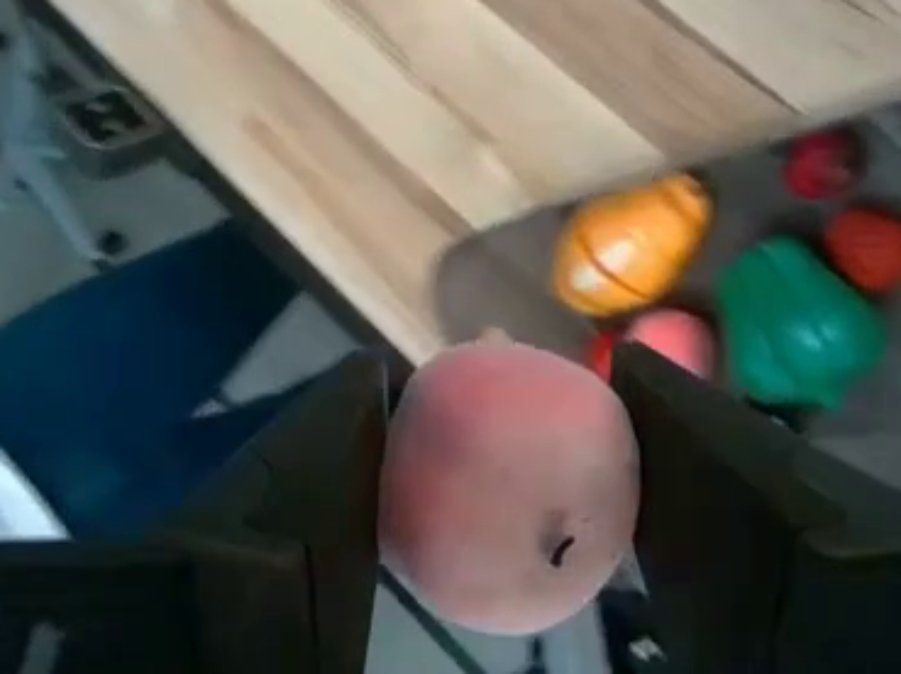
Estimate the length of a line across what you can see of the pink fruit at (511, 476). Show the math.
Real span: about 3.2 cm
Opposite edges: (483, 631), (535, 350)
Apparent span = sqrt((535 - 483)^2 + (631 - 350)^2) = 286 px
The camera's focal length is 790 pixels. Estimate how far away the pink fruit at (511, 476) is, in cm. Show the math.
Depth = focal length * real span / apparent span = 790 * 3.2 / 286 = 8.8 cm
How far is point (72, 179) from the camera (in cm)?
210.3
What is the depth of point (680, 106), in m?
0.296
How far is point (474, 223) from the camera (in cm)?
37.0
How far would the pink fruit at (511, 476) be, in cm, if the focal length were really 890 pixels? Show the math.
Depth = focal length * real span / apparent span = 890 * 3.2 / 286 = 10.0 cm
